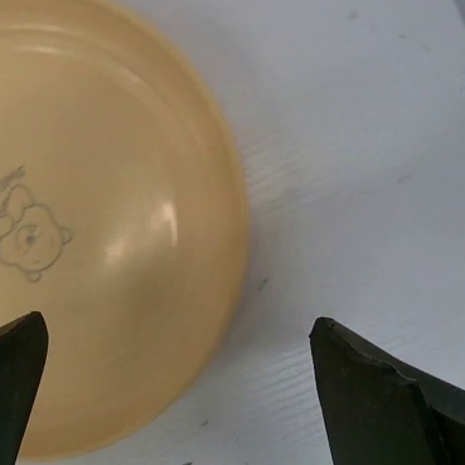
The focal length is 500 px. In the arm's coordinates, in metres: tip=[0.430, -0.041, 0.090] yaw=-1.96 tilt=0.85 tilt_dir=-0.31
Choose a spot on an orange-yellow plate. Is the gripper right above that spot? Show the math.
Orange-yellow plate: at (22, 204)
Where the gripper would land: (198, 305)
Gap right in the picture: about -0.082 m
Gap up in the picture: about 0.045 m
Picture right, in the arm's axes = (cos(yaw), sin(yaw)) = (cos(-1.96), sin(-1.96)) = (-0.379, -0.925)
Picture up, in the arm's axes = (-sin(yaw), cos(yaw)) = (0.925, -0.379)
Move = gap right * picture right + gap up * picture up = -0.082 * (-0.379, -0.925) + 0.045 * (0.925, -0.379) = (0.073, 0.059) m
New position = tip + move = (0.430, -0.041) + (0.073, 0.059) = (0.503, 0.018) m
Distance to move = sqrt(0.073^2 + 0.059^2) = 0.094 m
Lined up (within 0.02 m)? 0.094 >= 0.02, so no
